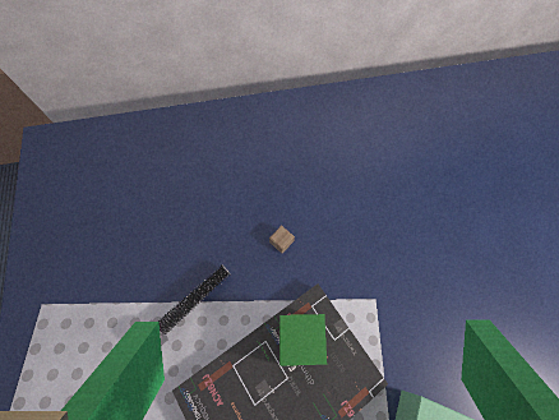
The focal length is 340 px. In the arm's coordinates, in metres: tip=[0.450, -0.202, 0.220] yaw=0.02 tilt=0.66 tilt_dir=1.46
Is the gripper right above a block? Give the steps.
Block: at (303, 340)
Going straight down, the gripper lands at: (287, 349)
Error right in the picture ≈ 0.016 m
Error up in the picture ≈ 0.009 m
Picture right, in the arm's axes = (cos(yaw), sin(yaw)) = (cos(0.02), sin(0.02)) = (1.000, 0.020)
Picture up, in the arm's axes = (-sin(yaw), cos(yaw)) = (-0.020, 1.000)
Move = error right · picture right + error up · picture up = 0.016 · (1.000, 0.020) + 0.009 · (-0.020, 1.000) = (0.016, 0.009) m
Target = tip + move = (0.450, -0.202) + (0.016, 0.009) = (0.466, -0.193) m
Distance to move = √(0.016² + 0.009²) = 0.018 m
Lined up (within 0.02 m)? 0.018 < 0.02, so yes
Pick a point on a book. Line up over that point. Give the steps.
Book: at (275, 404)
Going straight down, the gripper lands at: (287, 349)
Error right in the picture ≈ -0.011 m
Error up in the picture ≈ -0.053 m
Picture right, in the arm's axes = (cos(yaw), sin(yaw)) = (cos(0.02), sin(0.02)) = (1.000, 0.020)
Picture up, in the arm's axes = (-sin(yaw), cos(yaw)) = (-0.020, 1.000)
Move = error right · picture right + error up · picture up = -0.011 · (1.000, 0.020) + (-0.053) · (-0.020, 1.000) = (-0.010, -0.053) m
Target = tip + move = (0.450, -0.202) + (-0.010, -0.053) = (0.440, -0.255) m
Distance to move = √((-0.010)² + (-0.053)²) = 0.054 m
Lined up already (within 0.02 m)? 0.054 ≥ 0.02, so no
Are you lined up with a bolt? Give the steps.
Bolt: at (190, 303)
Going straight down, the gripper lands at: (287, 349)
Error right in the picture ≈ -0.115 m
Error up in the picture ≈ 0.050 m
Picture right, in the arm's axes = (cos(yaw), sin(yaw)) = (cos(0.02), sin(0.02)) = (1.000, 0.020)
Picture up, in the arm's axes = (-sin(yaw), cos(yaw)) = (-0.020, 1.000)
Move = error right · picture right + error up · picture up = -0.115 · (1.000, 0.020) + 0.050 · (-0.020, 1.000) = (-0.116, 0.048) m
Target = tip + move = (0.450, -0.202) + (-0.116, 0.048) = (0.334, -0.154) m
Distance to move = √((-0.116)² + 0.048²) = 0.126 m
Lined up (within 0.02 m)? 0.126 ≥ 0.02, so no
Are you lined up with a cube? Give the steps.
Cube: at (281, 239)
Going straight down, the gripper lands at: (287, 349)
Error right in the picture ≈ -0.008 m
Error up in the picture ≈ 0.130 m
Picture right, in the arm's axes = (cos(yaw), sin(yaw)) = (cos(0.02), sin(0.02)) = (1.000, 0.020)
Picture up, in the arm's axes = (-sin(yaw), cos(yaw)) = (-0.020, 1.000)
Move = error right · picture right + error up · picture up = -0.008 · (1.000, 0.020) + 0.130 · (-0.020, 1.000) = (-0.011, 0.130) m
Target = tip + move = (0.450, -0.202) + (-0.011, 0.130) = (0.439, -0.072) m
Distance to move = √((-0.011)² + 0.130²) = 0.130 m
Lined up (within 0.02 m)? 0.130 ≥ 0.02, so no
